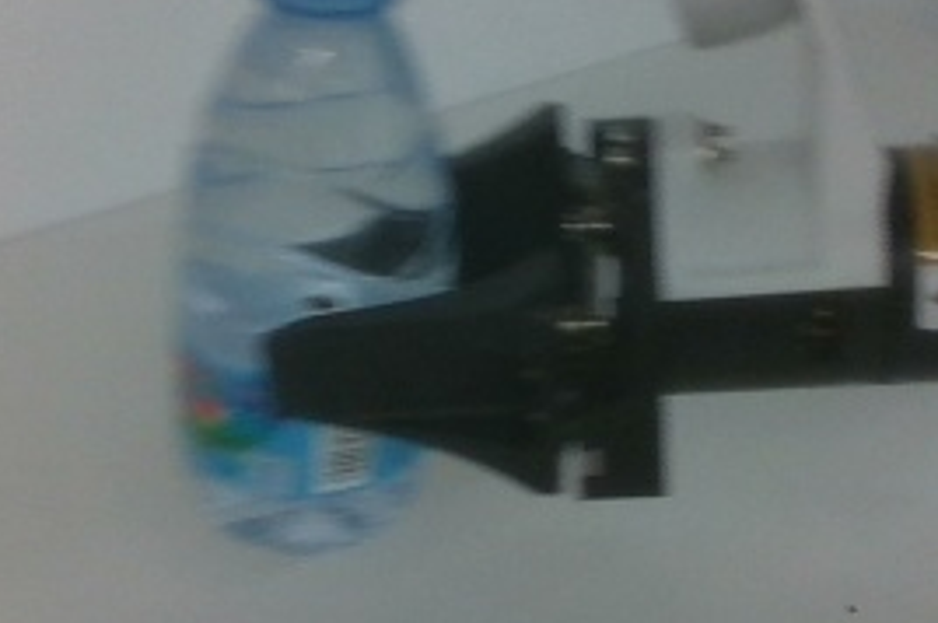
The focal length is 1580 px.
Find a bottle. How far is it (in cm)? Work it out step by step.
Position in the image: (302, 267)
Edge pixels: (185, 204), (452, 242)
Size in the image = √((452 - 185)² + (242 - 204)²) = 270 px
Actual size ≈ 6.2 cm
Distance = focal length · actual size / size in the image = 1580 · 6.2 / 270 = 36.3 cm
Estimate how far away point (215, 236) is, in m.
0.355
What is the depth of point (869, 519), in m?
0.519
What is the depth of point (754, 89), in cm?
82.3
